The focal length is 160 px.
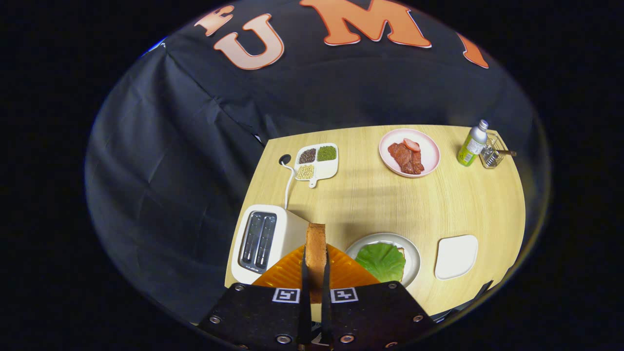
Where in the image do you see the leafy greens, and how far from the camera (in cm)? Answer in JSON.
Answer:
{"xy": [380, 259], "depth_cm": 31.3}

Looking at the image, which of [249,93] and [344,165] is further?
[249,93]

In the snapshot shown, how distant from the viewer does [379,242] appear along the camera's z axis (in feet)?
1.154

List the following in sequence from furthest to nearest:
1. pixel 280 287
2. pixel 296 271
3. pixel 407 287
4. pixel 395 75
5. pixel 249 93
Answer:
1. pixel 249 93
2. pixel 395 75
3. pixel 407 287
4. pixel 296 271
5. pixel 280 287

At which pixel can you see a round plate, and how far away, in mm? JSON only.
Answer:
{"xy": [413, 253], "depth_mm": 299}

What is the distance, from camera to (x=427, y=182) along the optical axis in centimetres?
39.9

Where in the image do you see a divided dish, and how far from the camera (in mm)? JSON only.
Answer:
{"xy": [318, 163], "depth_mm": 560}

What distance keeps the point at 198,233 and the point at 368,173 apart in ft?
3.062

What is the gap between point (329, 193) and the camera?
0.495 meters

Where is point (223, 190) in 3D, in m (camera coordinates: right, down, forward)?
(-0.599, 0.065, 0.895)

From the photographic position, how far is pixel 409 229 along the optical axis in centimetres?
35.3

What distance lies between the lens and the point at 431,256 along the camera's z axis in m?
0.287

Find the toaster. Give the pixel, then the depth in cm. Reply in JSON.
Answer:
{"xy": [265, 241], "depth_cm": 28.9}

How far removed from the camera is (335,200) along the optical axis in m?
0.476

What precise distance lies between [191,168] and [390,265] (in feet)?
3.263

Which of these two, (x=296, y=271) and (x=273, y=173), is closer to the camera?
(x=296, y=271)

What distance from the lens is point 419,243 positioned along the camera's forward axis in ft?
1.055

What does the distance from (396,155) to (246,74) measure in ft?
2.580

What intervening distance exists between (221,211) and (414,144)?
1.073 meters

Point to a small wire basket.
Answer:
(493, 152)

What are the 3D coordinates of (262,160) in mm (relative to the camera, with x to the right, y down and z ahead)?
(-257, -114, 711)

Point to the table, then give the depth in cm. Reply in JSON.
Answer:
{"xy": [390, 204], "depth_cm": 40.9}

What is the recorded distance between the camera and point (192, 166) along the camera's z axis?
69.0 cm
